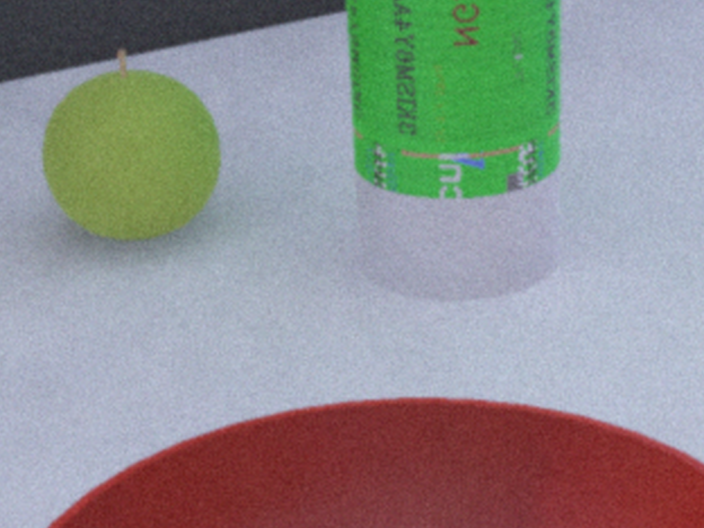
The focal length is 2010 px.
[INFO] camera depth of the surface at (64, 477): 62.3 cm
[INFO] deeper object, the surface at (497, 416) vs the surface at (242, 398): the surface at (242, 398)
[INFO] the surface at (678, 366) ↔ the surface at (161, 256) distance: 21.3 cm
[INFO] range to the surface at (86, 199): 76.0 cm
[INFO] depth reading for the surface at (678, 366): 67.1 cm
